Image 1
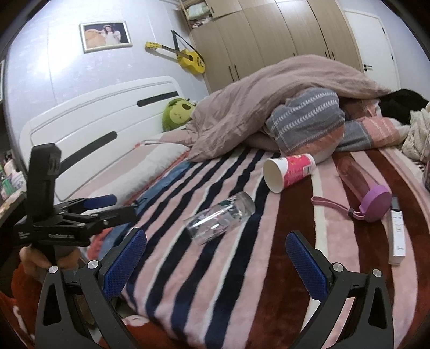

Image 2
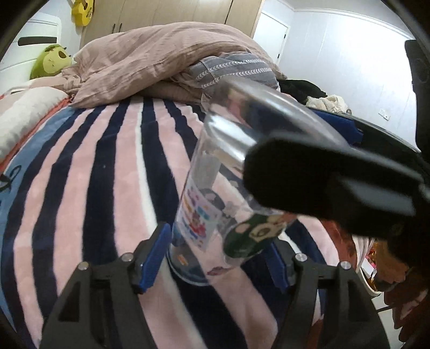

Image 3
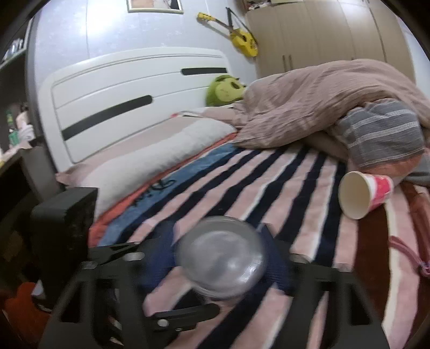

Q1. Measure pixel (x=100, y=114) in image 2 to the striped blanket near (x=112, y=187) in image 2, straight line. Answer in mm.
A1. Roughly 276 millimetres

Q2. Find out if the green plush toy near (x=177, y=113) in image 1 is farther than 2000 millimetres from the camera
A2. No

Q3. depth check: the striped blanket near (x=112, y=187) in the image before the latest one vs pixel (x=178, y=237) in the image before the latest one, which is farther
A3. The striped blanket near (x=112, y=187) in the image before the latest one

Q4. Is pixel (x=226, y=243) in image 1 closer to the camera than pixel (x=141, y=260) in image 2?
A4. No

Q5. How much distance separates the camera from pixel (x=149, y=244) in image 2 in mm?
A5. Roughly 87 millimetres

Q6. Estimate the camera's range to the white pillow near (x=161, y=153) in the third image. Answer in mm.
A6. Roughly 459 millimetres

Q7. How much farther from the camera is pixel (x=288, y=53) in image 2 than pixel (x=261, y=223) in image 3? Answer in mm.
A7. 1859 millimetres

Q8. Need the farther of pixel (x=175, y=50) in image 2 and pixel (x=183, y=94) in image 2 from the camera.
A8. Pixel (x=183, y=94) in image 2

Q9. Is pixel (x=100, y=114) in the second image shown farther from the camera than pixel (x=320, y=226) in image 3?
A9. Yes

